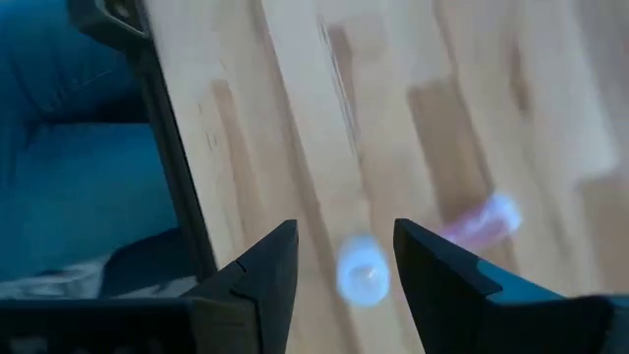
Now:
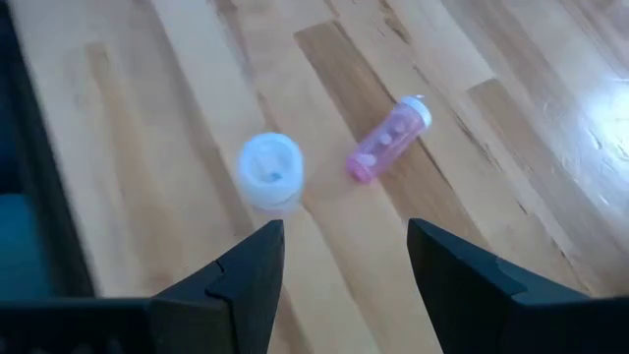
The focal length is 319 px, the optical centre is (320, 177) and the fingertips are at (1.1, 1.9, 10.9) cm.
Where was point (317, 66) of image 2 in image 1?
[421, 129]
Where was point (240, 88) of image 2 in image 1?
[343, 145]
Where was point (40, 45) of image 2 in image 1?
[178, 77]
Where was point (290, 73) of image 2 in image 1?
[391, 133]
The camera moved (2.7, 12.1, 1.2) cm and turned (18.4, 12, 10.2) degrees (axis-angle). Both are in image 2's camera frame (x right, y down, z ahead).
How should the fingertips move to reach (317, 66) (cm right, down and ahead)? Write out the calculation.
Same point in image 1: (421, 129)
Lens distortion: small
With the camera's turn undone = (421, 129) rotated by (-18.4, -12, -10.2) degrees = (350, 221)
Shift in y = 221 − 66 = 155 px
Pixels from centre = 221 − 177 = 44 px
Depth = (focal length × move down − pixels from centre × move ahead) / shift = (319 × 12.1 − 44 × 1.2) / 155 = (3859.9 − 52.8) / 155 = 3807.1 / 155 = 24.6 cm
Right of the camera = (x − centre x) × depth / focal length = (317 − 320) × 24.6 / 319 = -0.2 cm
Down from the camera = (y − centre y) × depth / focal length = (66 − 177) × 24.6 / 319 = -8.6 cm
Offset = (right, down, depth) − fingertips = (-0.2, -8.6, 24.6) − (1.1, 1.9, 10.9) = (-1.3, -10.5, 13.7) cm
Is that point where the fingertips would close? no
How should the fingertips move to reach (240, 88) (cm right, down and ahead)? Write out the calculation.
Same point in image 1: (343, 145)
Lens distortion: small
With the camera's turn undone = (343, 145) rotated by (-18.4, -12, -10.2) degrees = (279, 251)
Shift in y = 251 − 88 = 163 px
Pixels from centre = 251 − 177 = 74 px
Depth = (focal length × move down − pixels from centre × move ahead) / shift = (319 × 12.1 − 74 × 1.2) / 163 = (3859.9 − 88.8) / 163 = 3771.1 / 163 = 23.1 cm
Right of the camera = (x − centre x) × depth / focal length = (240 − 320) × 23.1 / 319 = -5.8 cm
Down from the camera = (y − centre y) × depth / focal length = (88 − 177) × 23.1 / 319 = -6.4 cm
Offset = (right, down, depth) − fingertips = (-5.8, -6.4, 23.1) − (1.1, 1.9, 10.9) = (-6.9, -8.3, 12.2) cm
Is that point where the fingertips would close? no
